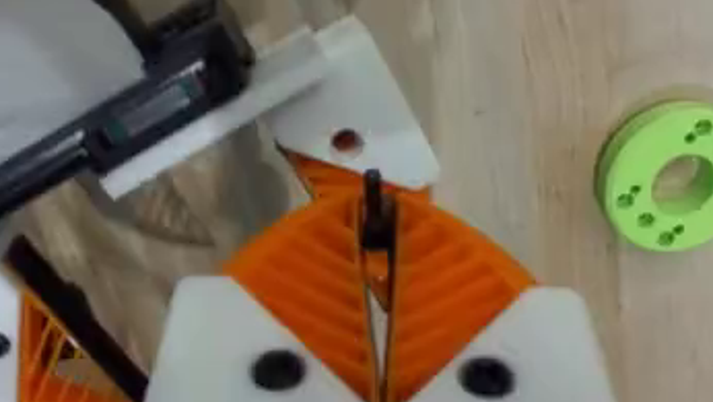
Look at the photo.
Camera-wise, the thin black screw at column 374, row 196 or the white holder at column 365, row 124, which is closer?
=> The thin black screw.
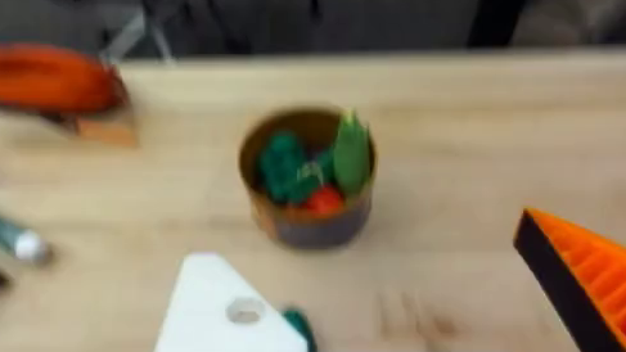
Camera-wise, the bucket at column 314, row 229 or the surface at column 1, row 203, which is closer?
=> The bucket at column 314, row 229.
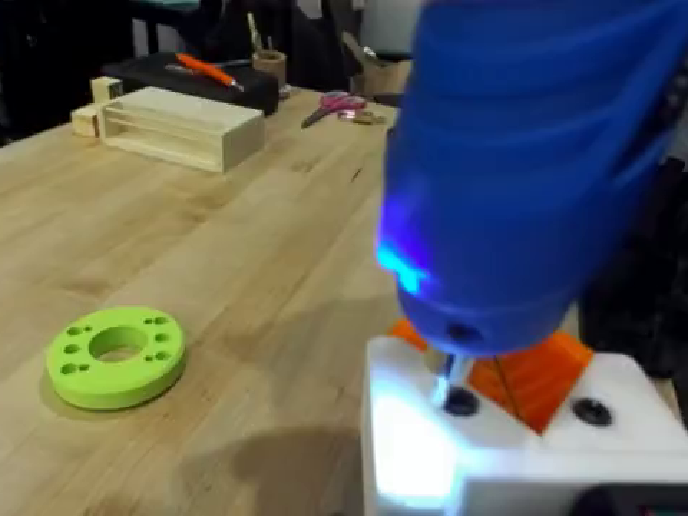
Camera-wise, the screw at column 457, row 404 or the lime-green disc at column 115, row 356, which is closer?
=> The screw.
